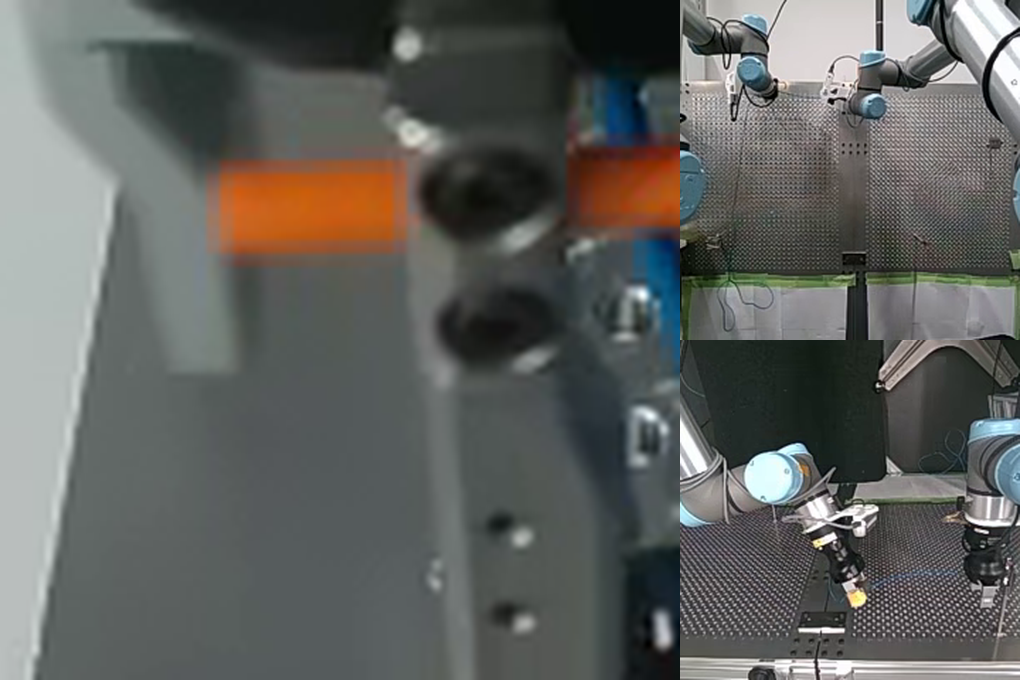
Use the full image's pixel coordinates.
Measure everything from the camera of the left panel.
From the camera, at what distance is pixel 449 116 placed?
65 millimetres

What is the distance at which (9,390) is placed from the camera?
0.283 meters

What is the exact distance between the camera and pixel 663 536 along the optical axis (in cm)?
24.7

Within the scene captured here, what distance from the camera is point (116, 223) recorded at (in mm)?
290

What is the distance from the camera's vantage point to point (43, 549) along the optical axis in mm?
265

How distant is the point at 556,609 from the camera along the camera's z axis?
87mm

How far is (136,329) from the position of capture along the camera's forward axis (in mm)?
276

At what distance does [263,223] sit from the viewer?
7.0 centimetres
